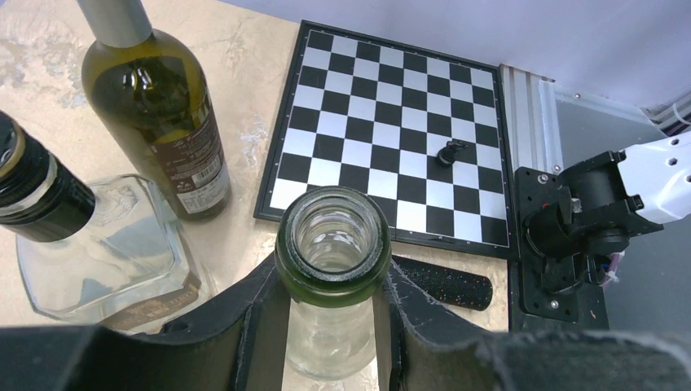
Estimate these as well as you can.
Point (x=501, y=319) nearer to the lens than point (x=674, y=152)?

No

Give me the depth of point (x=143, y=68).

Approximately 8.1 inches

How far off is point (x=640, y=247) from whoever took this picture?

Approximately 18.6 inches

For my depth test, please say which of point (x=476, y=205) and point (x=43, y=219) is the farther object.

Point (x=476, y=205)

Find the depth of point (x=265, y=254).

Approximately 15.0 inches

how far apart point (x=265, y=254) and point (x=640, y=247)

Approximately 19.6 inches

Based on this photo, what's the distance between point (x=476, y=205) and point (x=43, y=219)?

Approximately 16.1 inches

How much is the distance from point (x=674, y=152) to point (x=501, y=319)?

Approximately 9.1 inches

